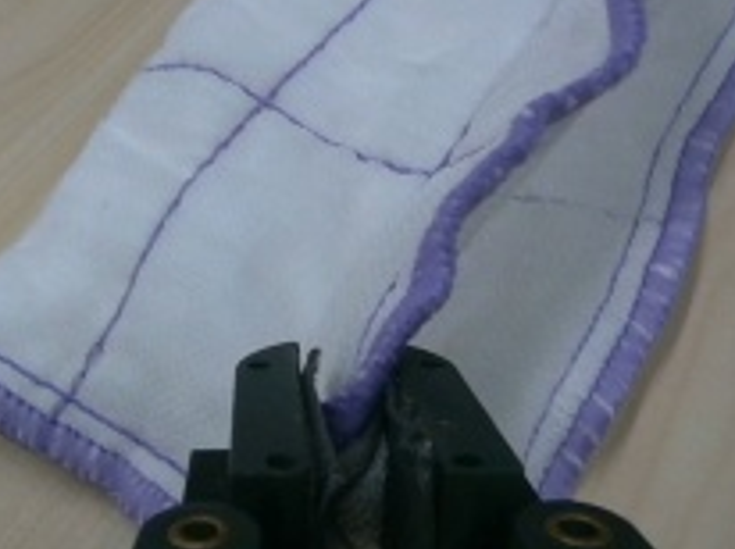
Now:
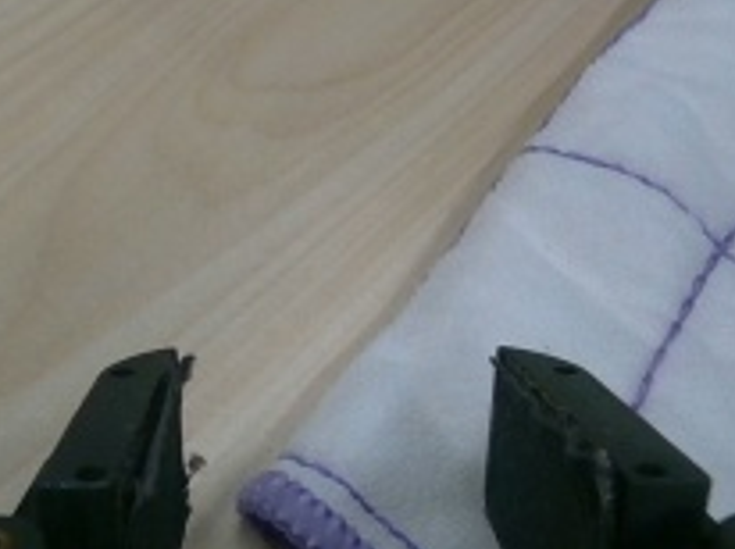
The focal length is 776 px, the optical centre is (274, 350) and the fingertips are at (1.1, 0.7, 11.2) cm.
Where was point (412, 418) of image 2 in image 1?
[16, 281]
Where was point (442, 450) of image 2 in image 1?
[35, 297]
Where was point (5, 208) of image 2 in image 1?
out of view
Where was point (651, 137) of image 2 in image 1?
[211, 36]
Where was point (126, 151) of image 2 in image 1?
out of view
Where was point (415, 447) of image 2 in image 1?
[16, 300]
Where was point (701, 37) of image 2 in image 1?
out of view
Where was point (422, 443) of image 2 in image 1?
[21, 296]
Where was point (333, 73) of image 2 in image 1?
[21, 65]
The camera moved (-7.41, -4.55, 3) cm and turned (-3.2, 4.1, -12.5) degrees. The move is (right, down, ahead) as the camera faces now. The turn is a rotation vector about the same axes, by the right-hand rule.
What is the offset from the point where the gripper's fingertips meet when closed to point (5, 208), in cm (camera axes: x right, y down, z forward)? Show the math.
In image 1: out of view, so can't triangulate
Estimated depth ~ 14.7 cm
Right of the camera = (x - centre x) * depth / focal length = (5 - 274) * 14.7 / 776 = -5.1 cm
Down from the camera = (y - centre y) * depth / focal length = (208 - 350) * 14.7 / 776 = -2.7 cm
From the fingertips = (right, down, depth) - fingertips = (-5.1, -2.7, 14.7) - (1.1, 0.7, 11.2) = (-6.2, -3.4, 3.5) cm
Between the fingers? no
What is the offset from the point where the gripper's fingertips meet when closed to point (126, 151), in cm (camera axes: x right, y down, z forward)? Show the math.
In image 1: out of view, so can't triangulate
Estimated depth ~ 15.5 cm
Right of the camera = (x - centre x) * depth / focal length = (126 - 274) * 15.5 / 776 = -3.0 cm
Down from the camera = (y - centre y) * depth / focal length = (151 - 350) * 15.5 / 776 = -4.0 cm
From the fingertips = (right, down, depth) - fingertips = (-3.0, -4.0, 15.5) - (1.1, 0.7, 11.2) = (-4.1, -4.7, 4.3) cm
Between the fingers? no
